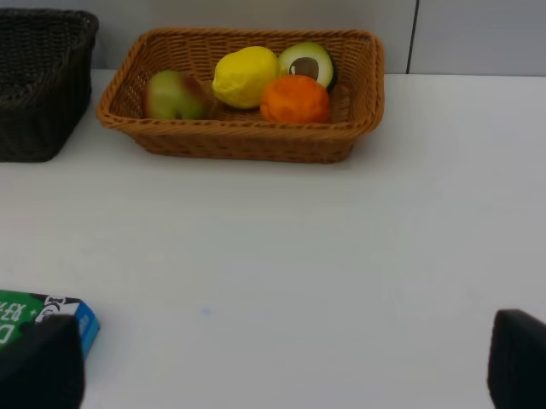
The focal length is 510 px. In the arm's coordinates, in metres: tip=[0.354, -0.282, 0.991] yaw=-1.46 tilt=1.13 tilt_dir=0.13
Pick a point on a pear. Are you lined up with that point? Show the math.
Pear: at (175, 95)
Going straight down, the gripper lands: below the image
Gap right in the image ≈ -0.109 m
Gap up in the image ≈ 0.384 m
Image right, in the arm's axes = (cos(yaw), sin(yaw)) = (cos(-1.46), sin(-1.46)) = (0.111, -0.994)
Image up, in the arm's axes = (-sin(yaw), cos(yaw)) = (0.994, 0.111)
Move = gap right · image right + gap up · image up = -0.109 · (0.111, -0.994) + 0.384 · (0.994, 0.111) = (0.370, 0.151) m
Goal = tip + move = (0.354, -0.282) + (0.370, 0.151) = (0.724, -0.131) m
Distance to move = √(0.370² + 0.151²) = 0.400 m
Lined up (within 0.02 m)? 0.400 ≥ 0.02, so no
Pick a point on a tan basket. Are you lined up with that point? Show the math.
Tan basket: at (248, 141)
Going straight down, the gripper lands: below the image
Gap right in the image ≈ -0.036 m
Gap up in the image ≈ 0.345 m
Image right, in the arm's axes = (cos(yaw), sin(yaw)) = (cos(-1.46), sin(-1.46)) = (0.111, -0.994)
Image up, in the arm's axes = (-sin(yaw), cos(yaw)) = (0.994, 0.111)
Move = gap right · image right + gap up · image up = -0.036 · (0.111, -0.994) + 0.345 · (0.994, 0.111) = (0.339, 0.074) m
Goal = tip + move = (0.354, -0.282) + (0.339, 0.074) = (0.693, -0.208) m
Distance to move = √(0.339² + 0.074²) = 0.347 m
Lined up (within 0.02 m)? 0.347 ≥ 0.02, so no
